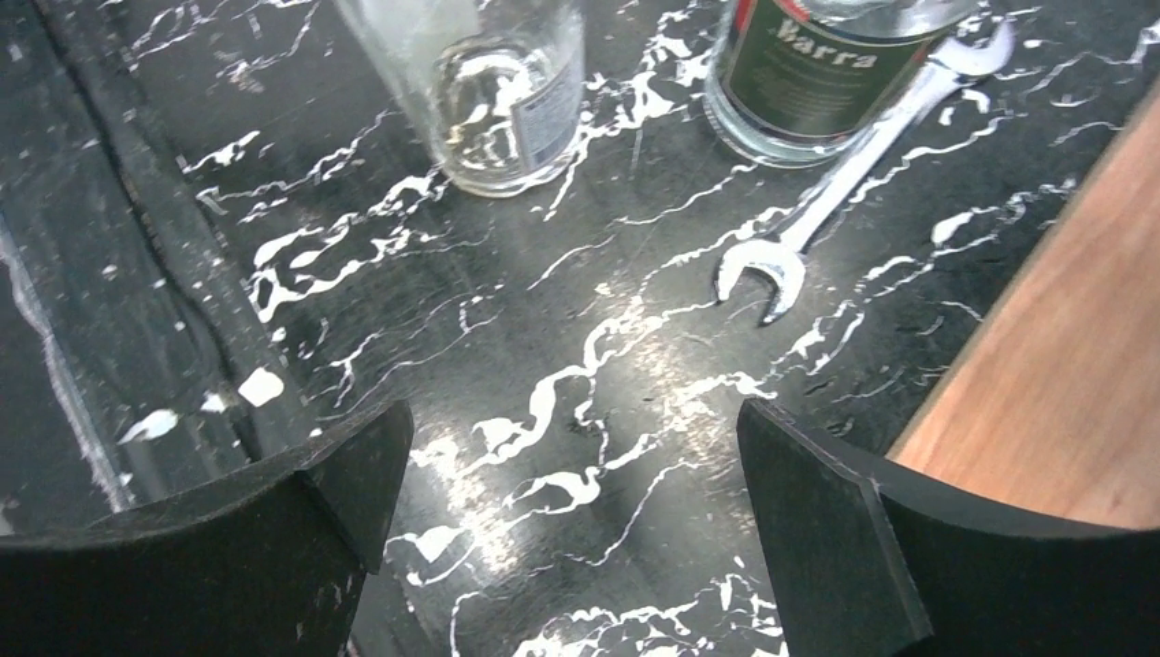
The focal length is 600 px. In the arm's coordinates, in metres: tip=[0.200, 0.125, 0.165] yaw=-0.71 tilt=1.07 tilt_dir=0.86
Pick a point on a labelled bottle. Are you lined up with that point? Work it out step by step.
Labelled bottle: pixel (815, 60)
Going straight down, the gripper lands at: (578, 432)
Gap right in the picture ≈ 0.096 m
Gap up in the picture ≈ 0.139 m
Picture right, in the arm's axes = (cos(yaw), sin(yaw)) = (cos(-0.71), sin(-0.71)) = (0.758, -0.652)
Picture up, in the arm's axes = (-sin(yaw), cos(yaw)) = (0.652, 0.758)
Move = gap right × picture right + gap up × picture up = 0.096 × (0.758, -0.652) + 0.139 × (0.652, 0.758) = (0.163, 0.043) m
Target = tip + move = (0.200, 0.125) + (0.163, 0.043) = (0.363, 0.168) m
Distance to move = √(0.163² + 0.043²) = 0.169 m
Lined up (within 0.02 m)? 0.169 ≥ 0.02, so no
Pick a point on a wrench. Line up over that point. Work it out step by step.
Wrench: pixel (960, 65)
Going straight down, the gripper lands at: (578, 432)
Gap right in the picture ≈ 0.216 m
Gap up in the picture ≈ 0.198 m
Picture right, in the arm's axes = (cos(yaw), sin(yaw)) = (cos(-0.71), sin(-0.71)) = (0.758, -0.652)
Picture up, in the arm's axes = (-sin(yaw), cos(yaw)) = (0.652, 0.758)
Move = gap right × picture right + gap up × picture up = 0.216 × (0.758, -0.652) + 0.198 × (0.652, 0.758) = (0.293, 0.009) m
Target = tip + move = (0.200, 0.125) + (0.293, 0.009) = (0.493, 0.134) m
Distance to move = √(0.293² + 0.009²) = 0.293 m
Lined up before the move (within 0.02 m)? 0.293 ≥ 0.02, so no
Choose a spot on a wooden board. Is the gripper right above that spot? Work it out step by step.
Wooden board: pixel (1033, 430)
Going straight down, the gripper lands at: (578, 432)
Gap right in the picture ≈ 0.220 m
Gap up in the picture ≈ -0.003 m
Picture right, in the arm's axes = (cos(yaw), sin(yaw)) = (cos(-0.71), sin(-0.71)) = (0.758, -0.652)
Picture up, in the arm's axes = (-sin(yaw), cos(yaw)) = (0.652, 0.758)
Move = gap right × picture right + gap up × picture up = 0.220 × (0.758, -0.652) + (-0.003) × (0.652, 0.758) = (0.165, -0.146) m
Target = tip + move = (0.200, 0.125) + (0.165, -0.146) = (0.365, -0.021) m
Distance to move = √(0.165² + (-0.146)²) = 0.220 m
Lined up (within 0.02 m)? 0.220 ≥ 0.02, so no
